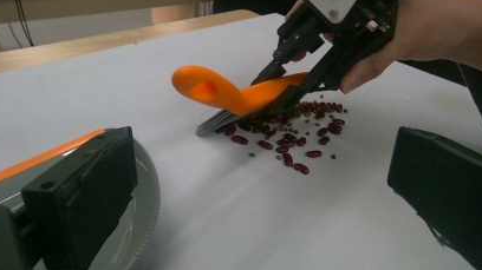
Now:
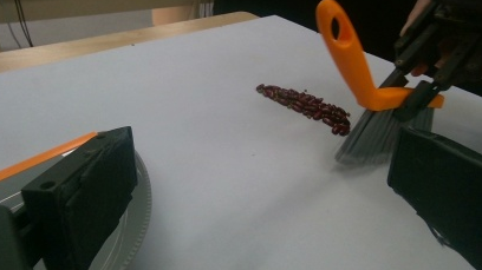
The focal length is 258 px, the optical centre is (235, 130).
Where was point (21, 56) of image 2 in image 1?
[24, 55]
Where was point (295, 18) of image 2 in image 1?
hidden
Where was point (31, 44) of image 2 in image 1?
[31, 43]
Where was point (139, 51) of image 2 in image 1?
[142, 49]
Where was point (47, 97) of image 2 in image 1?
[53, 95]
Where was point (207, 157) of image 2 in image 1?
[211, 153]
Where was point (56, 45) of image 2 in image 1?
[59, 44]
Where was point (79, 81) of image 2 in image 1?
[84, 80]
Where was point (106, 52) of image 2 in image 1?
[109, 50]
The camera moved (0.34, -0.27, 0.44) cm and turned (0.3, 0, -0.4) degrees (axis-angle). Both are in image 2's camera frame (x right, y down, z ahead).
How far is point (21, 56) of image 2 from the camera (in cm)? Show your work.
Same point in image 1: (24, 55)
Lens distortion: small
With the camera's turn undone = (24, 55) rotated by (-0.3, 0, 0.4) degrees = (25, 55)
Shift in x = 25 − 21 = 4 px, too small to triangulate
Estimated depth ≈ 36.3 cm
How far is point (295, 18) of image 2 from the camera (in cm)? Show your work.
Same point in image 1: hidden, so can't triangulate
Estimated depth ≈ 103.0 cm
